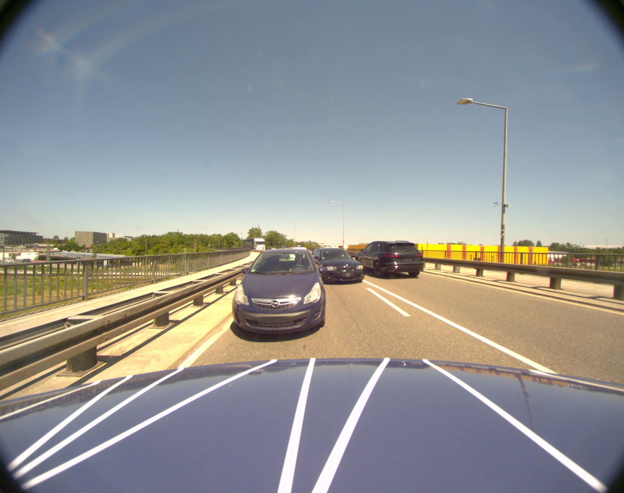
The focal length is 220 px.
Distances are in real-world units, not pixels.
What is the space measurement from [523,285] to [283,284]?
9.10m

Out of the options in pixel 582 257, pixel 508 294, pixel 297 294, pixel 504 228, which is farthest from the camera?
pixel 504 228

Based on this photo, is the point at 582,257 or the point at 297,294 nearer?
the point at 297,294

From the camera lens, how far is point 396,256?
882 cm

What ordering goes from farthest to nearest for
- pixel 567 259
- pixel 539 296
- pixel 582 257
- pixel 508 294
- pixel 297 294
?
pixel 567 259 > pixel 582 257 > pixel 508 294 > pixel 539 296 > pixel 297 294

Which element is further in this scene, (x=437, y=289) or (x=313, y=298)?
(x=437, y=289)

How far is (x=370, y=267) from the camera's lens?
432 inches

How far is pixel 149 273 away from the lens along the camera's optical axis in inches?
290

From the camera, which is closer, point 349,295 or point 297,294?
point 297,294

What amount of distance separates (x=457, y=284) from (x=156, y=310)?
9.60m

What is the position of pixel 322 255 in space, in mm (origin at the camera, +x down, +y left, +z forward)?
(334, -439, 10617)

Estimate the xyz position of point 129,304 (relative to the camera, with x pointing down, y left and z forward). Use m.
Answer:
(1.42, 4.67, 5.57)

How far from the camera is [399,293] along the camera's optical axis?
741cm

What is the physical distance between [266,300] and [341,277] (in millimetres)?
5137

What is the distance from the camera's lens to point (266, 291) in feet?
12.6

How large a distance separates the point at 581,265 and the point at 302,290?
35.2ft

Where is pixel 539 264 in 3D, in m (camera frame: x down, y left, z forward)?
(0.67, -9.63, 9.33)

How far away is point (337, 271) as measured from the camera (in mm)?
8329

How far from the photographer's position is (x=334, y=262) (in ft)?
30.6

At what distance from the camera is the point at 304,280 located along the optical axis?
438 cm

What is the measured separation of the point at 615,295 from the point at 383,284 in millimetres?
5698

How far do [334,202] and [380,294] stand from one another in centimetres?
3055

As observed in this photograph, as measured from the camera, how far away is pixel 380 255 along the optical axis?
9801 millimetres
